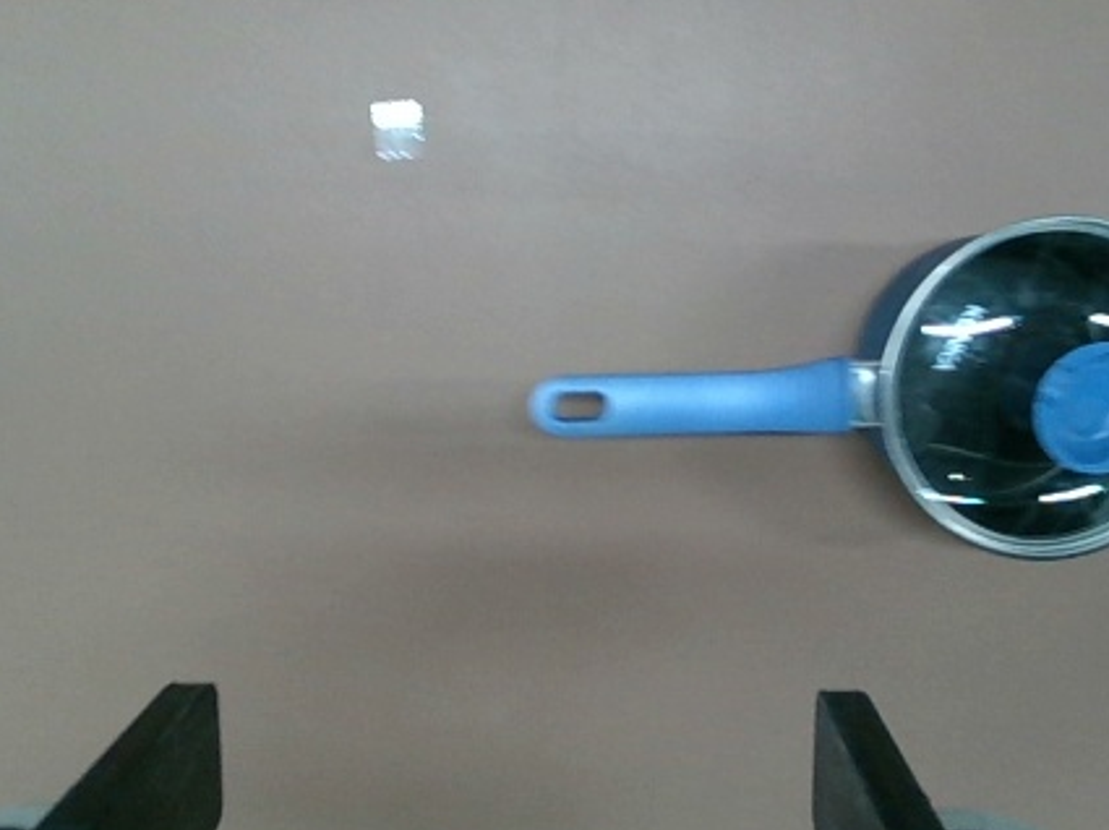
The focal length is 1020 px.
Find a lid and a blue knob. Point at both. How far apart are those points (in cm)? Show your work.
Lid: pixel (1003, 382), depth ≈ 51.1 cm
Blue knob: pixel (1102, 392), depth ≈ 45.5 cm
Gap across the image ≈ 2.2 cm
Depth gap = 51.1 − 45.5 = 5.6 cm
Straight-line distance = √(gap across the image² + depth gap²) = √(2.2² + 5.6²) = 6.0 cm
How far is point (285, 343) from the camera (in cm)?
58.2
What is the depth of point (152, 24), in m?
0.566
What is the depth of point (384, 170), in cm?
57.4
